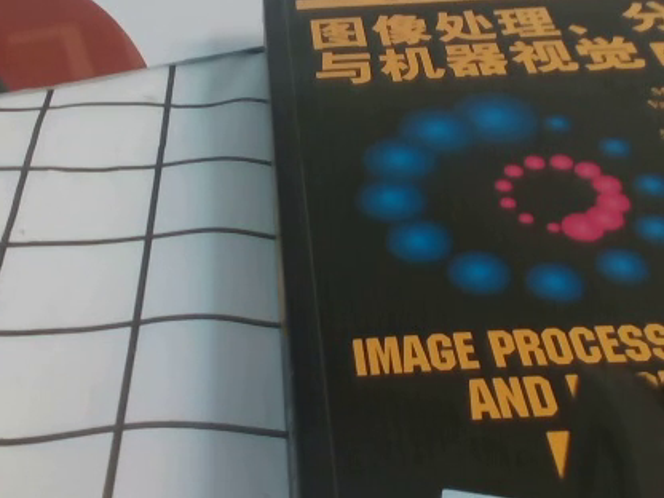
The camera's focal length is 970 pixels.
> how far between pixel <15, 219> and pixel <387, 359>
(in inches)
6.3 inches.
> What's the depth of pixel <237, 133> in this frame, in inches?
14.6 inches.
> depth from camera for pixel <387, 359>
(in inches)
9.6 inches.
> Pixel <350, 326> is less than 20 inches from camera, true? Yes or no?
Yes.
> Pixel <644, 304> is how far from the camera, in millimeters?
259 millimeters.
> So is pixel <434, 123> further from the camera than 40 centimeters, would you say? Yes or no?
No.
